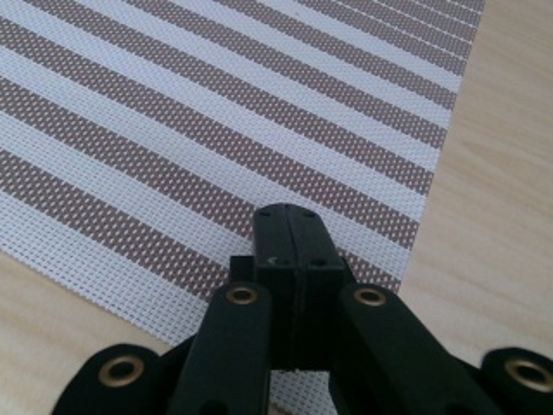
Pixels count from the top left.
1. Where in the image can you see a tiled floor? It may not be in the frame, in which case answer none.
none
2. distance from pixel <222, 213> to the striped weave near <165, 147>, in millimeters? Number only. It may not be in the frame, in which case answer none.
31
